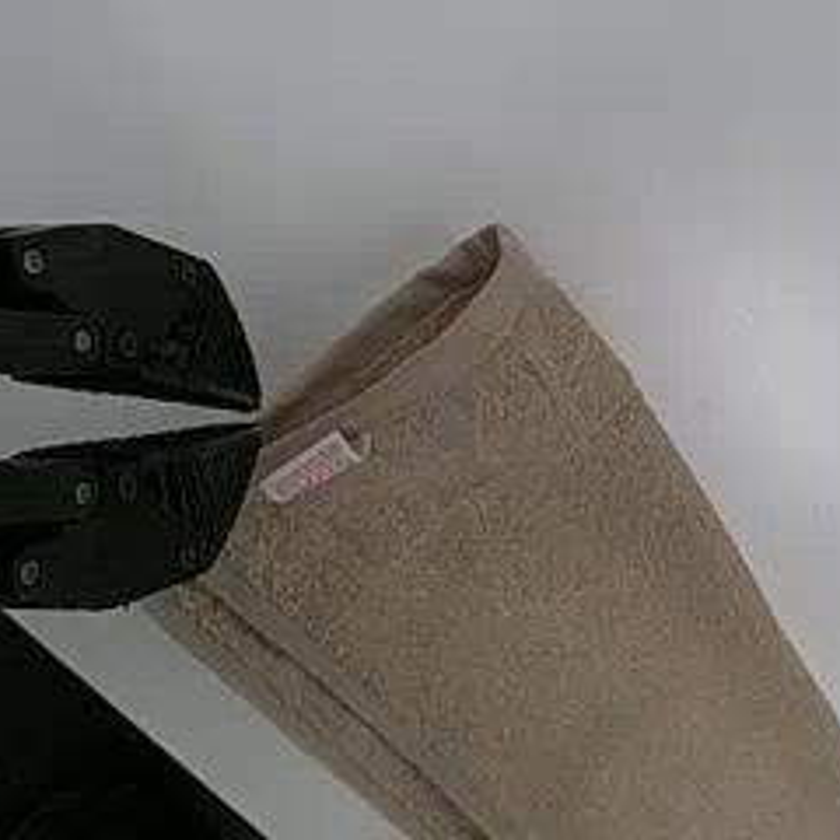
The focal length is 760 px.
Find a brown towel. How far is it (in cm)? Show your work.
Location: (484, 617)
Edges: (364, 796), (713, 511)
Size in pixels = sqrt((713 - 364)**2 + (796 - 511)**2) = 451 px
Actual size ~ 17.3 cm
Depth = focal length * actual size / size in pixels = 760 * 17.3 / 451 = 29.2 cm
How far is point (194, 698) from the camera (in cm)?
24.0
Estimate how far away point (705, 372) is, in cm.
31.5
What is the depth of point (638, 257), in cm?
29.0
